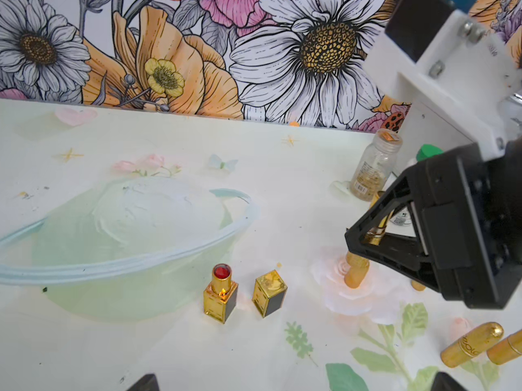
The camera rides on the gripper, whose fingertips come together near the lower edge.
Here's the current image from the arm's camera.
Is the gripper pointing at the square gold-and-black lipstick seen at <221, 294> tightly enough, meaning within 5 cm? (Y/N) N
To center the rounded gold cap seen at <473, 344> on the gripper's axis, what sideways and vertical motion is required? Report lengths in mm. 165 mm right and 118 mm down
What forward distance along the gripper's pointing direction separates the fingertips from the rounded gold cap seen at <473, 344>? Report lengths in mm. 127 mm
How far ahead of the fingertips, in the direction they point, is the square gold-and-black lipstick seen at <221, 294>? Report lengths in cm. 13 cm
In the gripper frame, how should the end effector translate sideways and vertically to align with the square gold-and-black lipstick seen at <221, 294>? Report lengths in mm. 67 mm left and 66 mm down
